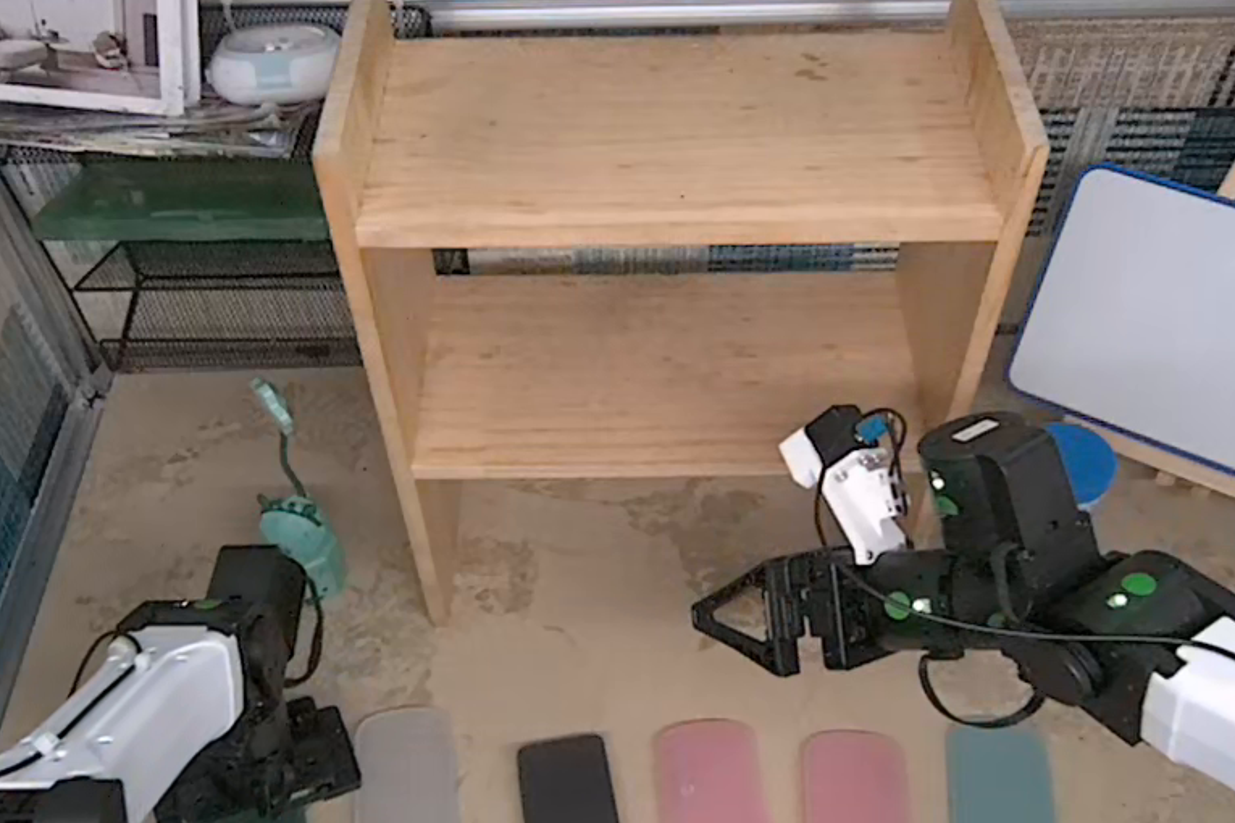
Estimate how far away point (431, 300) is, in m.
0.97
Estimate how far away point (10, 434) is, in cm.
114.0
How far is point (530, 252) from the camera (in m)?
1.19
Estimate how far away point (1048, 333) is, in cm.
105.5
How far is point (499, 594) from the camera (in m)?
1.05
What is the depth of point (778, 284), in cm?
98.0
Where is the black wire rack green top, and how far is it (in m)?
(165, 257), 1.165 m
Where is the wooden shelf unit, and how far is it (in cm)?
(564, 254), 119.1 cm
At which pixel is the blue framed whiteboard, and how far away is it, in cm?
(1147, 278), 96.9 cm
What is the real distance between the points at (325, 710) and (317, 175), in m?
0.40
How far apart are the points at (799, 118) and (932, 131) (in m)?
0.08
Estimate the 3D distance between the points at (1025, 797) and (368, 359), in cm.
58.9
